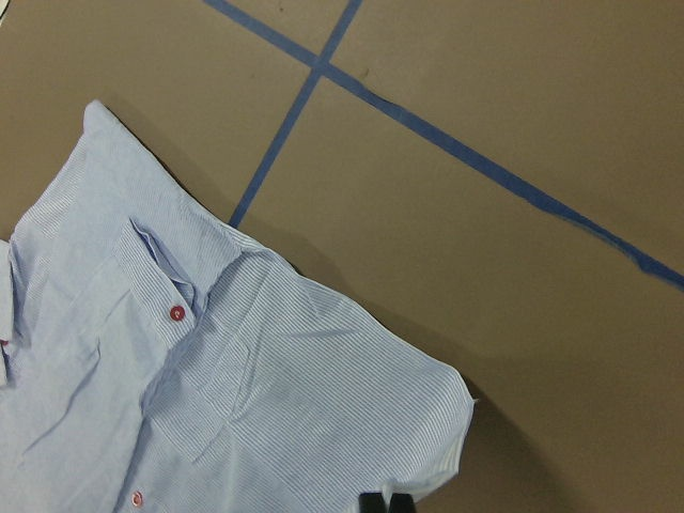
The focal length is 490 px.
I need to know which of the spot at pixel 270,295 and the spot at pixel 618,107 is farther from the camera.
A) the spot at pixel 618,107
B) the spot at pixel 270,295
B) the spot at pixel 270,295
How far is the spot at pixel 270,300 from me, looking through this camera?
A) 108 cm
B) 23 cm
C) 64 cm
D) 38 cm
D) 38 cm
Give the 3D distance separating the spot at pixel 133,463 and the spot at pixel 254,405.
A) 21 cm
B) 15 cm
B) 15 cm
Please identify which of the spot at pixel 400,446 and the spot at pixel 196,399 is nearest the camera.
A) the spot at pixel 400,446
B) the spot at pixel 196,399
A) the spot at pixel 400,446
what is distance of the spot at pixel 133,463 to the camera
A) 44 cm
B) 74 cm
A) 44 cm
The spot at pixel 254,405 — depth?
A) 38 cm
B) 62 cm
A) 38 cm
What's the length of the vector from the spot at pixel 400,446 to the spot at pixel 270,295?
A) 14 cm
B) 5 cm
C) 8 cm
A) 14 cm
